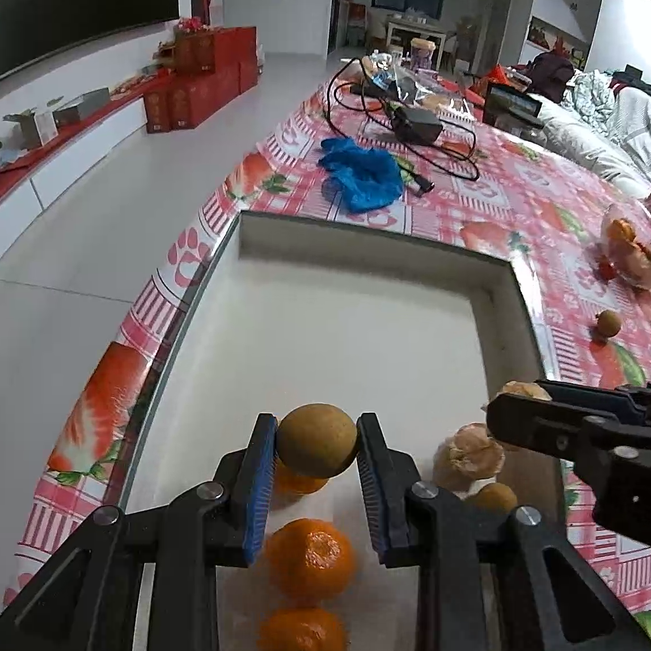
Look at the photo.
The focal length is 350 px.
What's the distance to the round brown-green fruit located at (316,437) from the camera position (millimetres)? 101 millimetres
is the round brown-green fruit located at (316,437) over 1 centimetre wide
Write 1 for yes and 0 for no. 1
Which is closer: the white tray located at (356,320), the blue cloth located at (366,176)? the white tray
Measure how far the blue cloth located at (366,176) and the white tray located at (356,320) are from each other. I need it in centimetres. 19 centimetres
